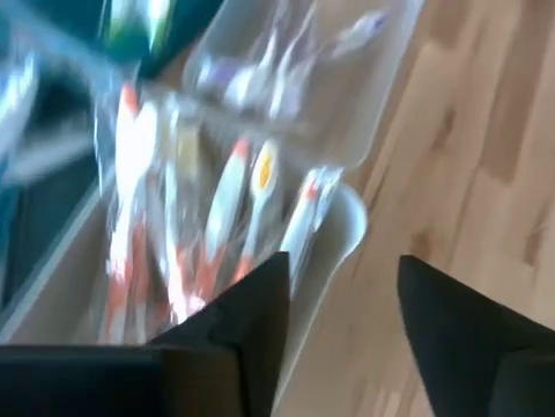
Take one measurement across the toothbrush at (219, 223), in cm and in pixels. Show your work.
Physical size ≈ 9.1 cm
Edge pixels: (198, 301), (244, 138)
Apparent size = √((244 - 198)² + (301 - 138)²) = 169 px
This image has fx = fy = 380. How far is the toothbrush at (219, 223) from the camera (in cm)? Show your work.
Distance from the camera = focal length × physical size / apparent size = 380 × 9.1 / 169 = 20.5 cm
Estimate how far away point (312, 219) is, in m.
0.226
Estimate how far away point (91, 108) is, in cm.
23.6
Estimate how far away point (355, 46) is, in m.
0.313
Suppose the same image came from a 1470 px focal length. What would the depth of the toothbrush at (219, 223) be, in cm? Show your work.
Distance from the camera = focal length × physical size / apparent size = 1470 × 9.1 / 169 = 79.2 cm
